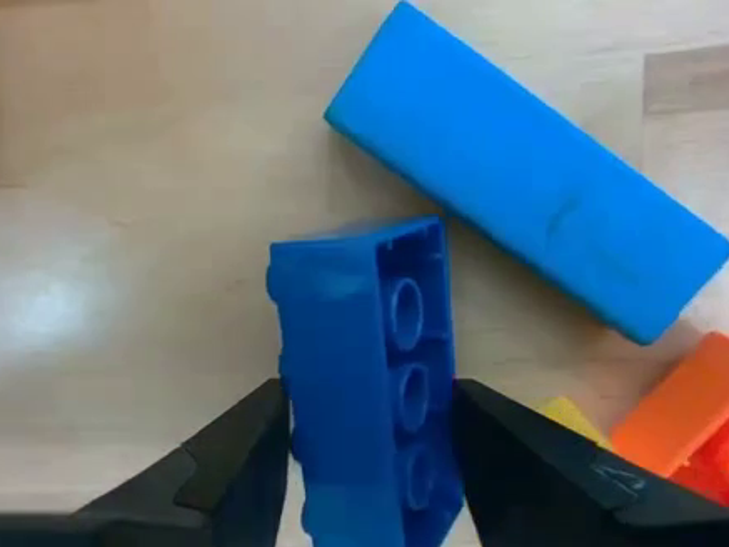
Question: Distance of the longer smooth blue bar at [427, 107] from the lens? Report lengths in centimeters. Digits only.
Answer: 9.5

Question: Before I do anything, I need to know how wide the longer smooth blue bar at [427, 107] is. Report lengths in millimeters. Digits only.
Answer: 24

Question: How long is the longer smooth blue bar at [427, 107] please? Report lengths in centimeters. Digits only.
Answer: 7.4

